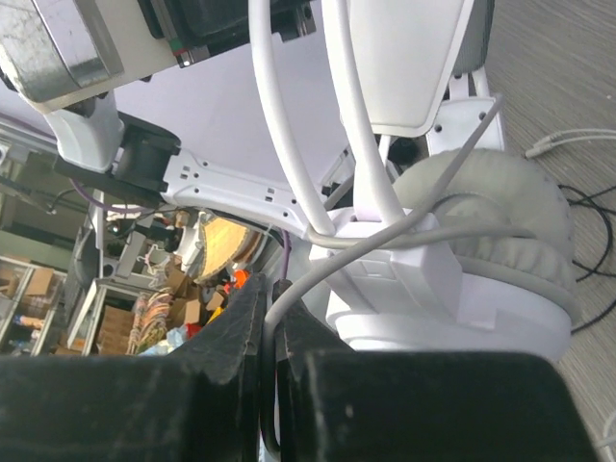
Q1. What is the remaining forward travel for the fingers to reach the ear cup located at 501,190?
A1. 6.4 centimeters

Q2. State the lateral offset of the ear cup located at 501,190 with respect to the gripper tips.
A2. 11.2 centimeters to the right

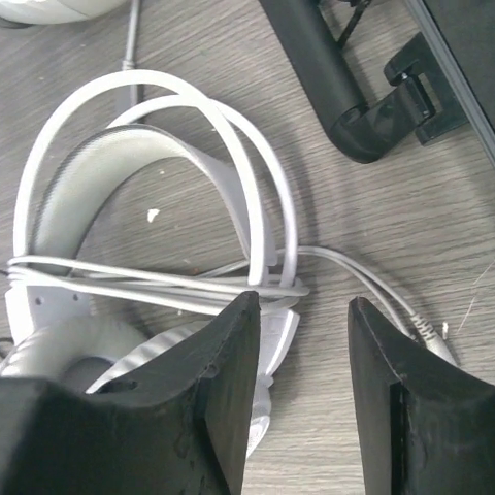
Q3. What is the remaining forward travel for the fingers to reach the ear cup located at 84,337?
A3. 4.0 centimeters

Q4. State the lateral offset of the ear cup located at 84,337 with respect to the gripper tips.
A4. 12.2 centimeters to the left

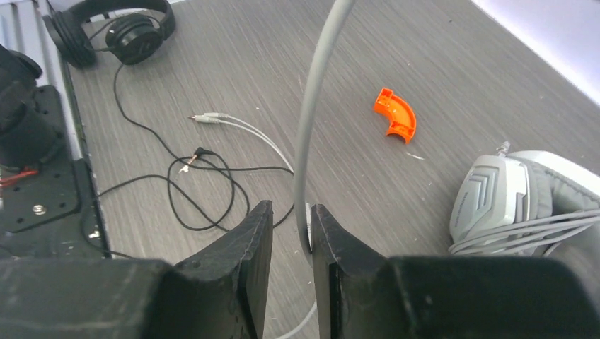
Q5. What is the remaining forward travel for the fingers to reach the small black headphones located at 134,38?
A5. 30.5 centimeters

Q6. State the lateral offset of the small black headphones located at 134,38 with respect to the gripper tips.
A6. 20.6 centimeters to the left

